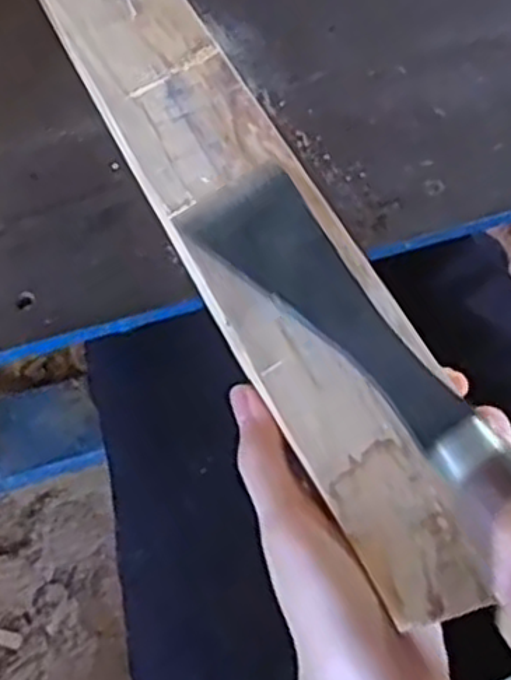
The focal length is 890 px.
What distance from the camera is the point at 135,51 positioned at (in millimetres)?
387

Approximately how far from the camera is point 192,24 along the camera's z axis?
0.393 meters

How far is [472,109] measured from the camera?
0.400m

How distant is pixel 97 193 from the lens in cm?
38.3

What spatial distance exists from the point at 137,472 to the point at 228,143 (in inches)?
9.98

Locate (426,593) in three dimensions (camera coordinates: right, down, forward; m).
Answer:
(0.052, 0.075, 0.288)

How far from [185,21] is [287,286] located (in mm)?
153

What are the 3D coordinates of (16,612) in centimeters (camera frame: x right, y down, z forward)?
(-26.4, 29.1, 103.7)

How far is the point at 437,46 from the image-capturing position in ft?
1.362

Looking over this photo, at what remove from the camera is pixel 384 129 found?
1.299ft

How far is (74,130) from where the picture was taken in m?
0.395

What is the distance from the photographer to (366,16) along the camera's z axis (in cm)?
42.3

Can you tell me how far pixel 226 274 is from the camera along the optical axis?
13.14 inches

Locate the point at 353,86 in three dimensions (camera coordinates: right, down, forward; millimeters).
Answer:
(46, -120, 407)

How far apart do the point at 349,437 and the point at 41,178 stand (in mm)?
180
